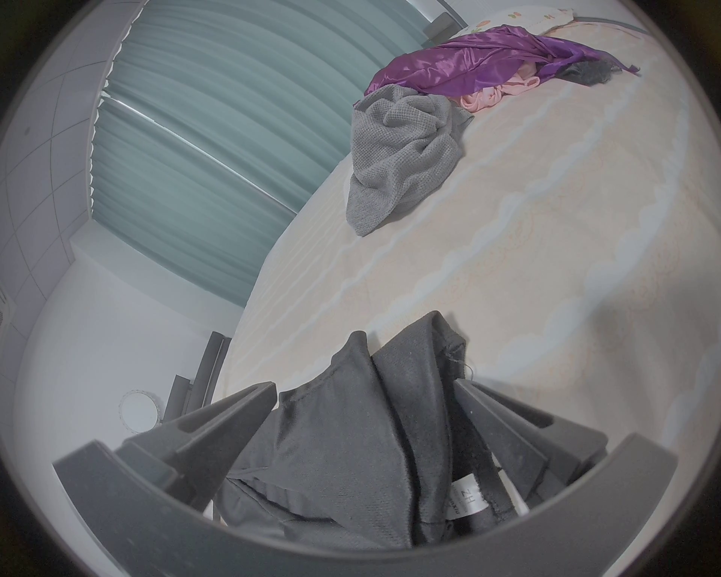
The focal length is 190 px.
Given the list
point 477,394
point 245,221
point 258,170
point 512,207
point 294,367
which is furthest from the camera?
point 245,221

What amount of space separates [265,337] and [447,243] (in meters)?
0.41

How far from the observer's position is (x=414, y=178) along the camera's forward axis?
0.18 m

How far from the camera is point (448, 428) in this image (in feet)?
0.27

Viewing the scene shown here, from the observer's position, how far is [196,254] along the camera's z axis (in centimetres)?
171.7

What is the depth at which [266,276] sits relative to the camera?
824 millimetres

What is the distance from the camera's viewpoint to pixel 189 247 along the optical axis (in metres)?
1.64

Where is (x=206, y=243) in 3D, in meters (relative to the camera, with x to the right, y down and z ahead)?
(-1.569, -0.463, 1.635)

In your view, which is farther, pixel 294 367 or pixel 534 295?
pixel 294 367

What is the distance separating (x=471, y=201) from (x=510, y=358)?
129mm

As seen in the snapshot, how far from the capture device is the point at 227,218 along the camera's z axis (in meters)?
1.48

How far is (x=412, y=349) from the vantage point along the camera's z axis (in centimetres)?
11.6

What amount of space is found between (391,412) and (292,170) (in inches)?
61.64

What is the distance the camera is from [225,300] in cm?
226.9

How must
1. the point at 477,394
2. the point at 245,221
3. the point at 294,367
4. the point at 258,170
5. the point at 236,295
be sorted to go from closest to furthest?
the point at 477,394
the point at 294,367
the point at 258,170
the point at 245,221
the point at 236,295

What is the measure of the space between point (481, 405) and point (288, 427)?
202 millimetres

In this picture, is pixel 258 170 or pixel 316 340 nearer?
pixel 316 340

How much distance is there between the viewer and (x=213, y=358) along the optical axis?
70.21 inches

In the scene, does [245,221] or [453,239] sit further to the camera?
[245,221]

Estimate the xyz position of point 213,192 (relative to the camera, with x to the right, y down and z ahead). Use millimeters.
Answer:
(-1232, -808, 1281)

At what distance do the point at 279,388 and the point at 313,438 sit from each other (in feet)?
0.41

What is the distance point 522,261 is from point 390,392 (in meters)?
0.12

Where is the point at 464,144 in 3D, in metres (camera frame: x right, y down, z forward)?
(0.128, -0.177, 0.187)
